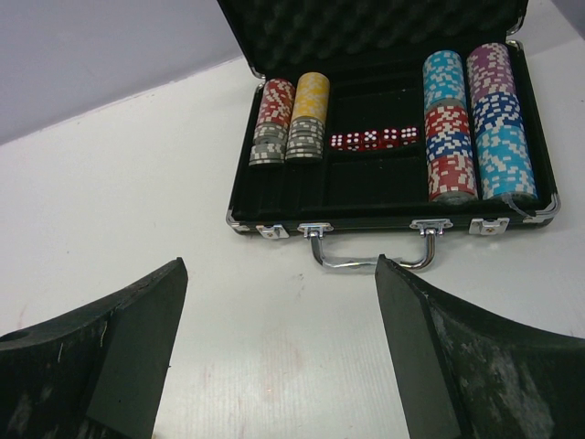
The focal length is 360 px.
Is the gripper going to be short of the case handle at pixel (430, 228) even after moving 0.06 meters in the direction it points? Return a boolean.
True
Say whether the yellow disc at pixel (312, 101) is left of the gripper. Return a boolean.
False
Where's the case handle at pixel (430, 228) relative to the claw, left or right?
right
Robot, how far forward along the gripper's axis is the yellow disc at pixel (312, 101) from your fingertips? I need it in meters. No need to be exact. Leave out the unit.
0.28
